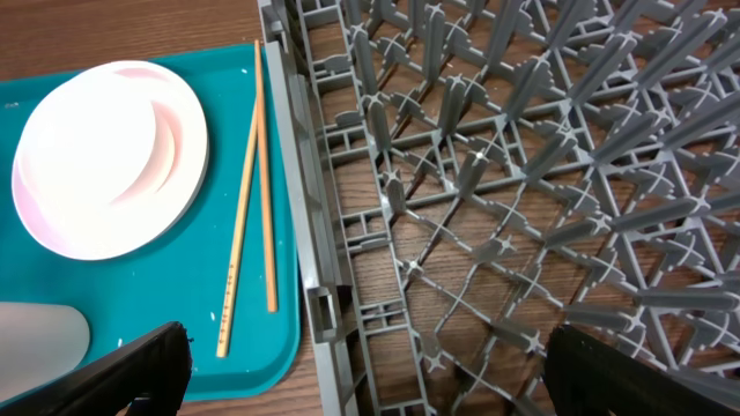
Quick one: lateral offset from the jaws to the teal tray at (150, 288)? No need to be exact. 7 inches to the left
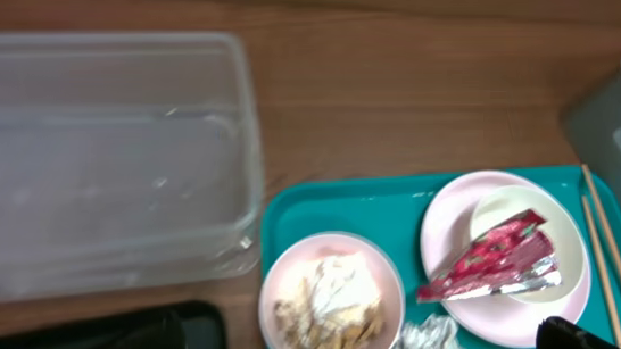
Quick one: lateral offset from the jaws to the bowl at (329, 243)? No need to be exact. 1 inch to the left
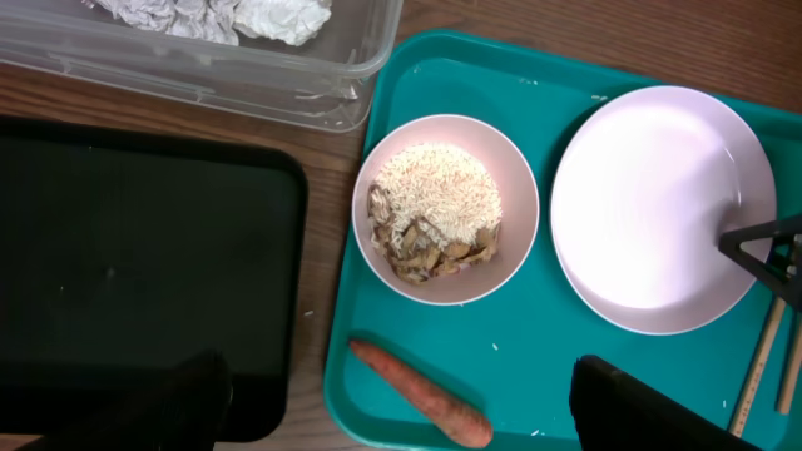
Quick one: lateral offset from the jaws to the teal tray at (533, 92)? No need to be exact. 4 inches to the right
